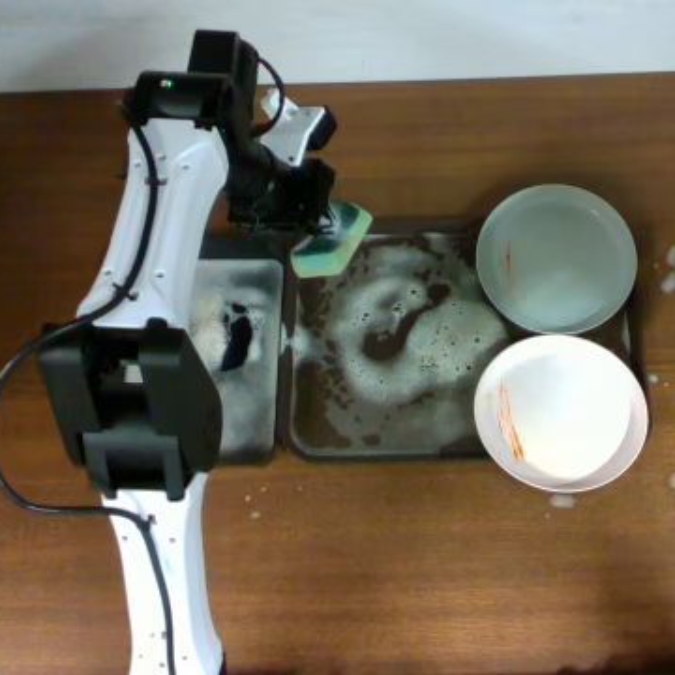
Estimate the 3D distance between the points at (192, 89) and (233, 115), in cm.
3.5
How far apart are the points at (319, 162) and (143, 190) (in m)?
0.228
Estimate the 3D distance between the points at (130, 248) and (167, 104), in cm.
13.2
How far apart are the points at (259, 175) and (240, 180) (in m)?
0.020
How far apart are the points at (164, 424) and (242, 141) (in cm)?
25.0
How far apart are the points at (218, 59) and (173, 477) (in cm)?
35.9
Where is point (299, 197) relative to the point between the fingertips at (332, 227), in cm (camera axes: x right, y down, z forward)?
-1.9, -1.5, -10.1
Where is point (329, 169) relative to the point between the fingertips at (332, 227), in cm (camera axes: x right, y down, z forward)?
0.8, -4.3, -9.4
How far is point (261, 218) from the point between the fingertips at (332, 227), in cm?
10.4
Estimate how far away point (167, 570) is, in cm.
62.2
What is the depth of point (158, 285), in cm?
56.4
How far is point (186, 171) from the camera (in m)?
0.613
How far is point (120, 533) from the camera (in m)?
0.611
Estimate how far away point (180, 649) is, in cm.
64.8
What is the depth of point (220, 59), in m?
0.724
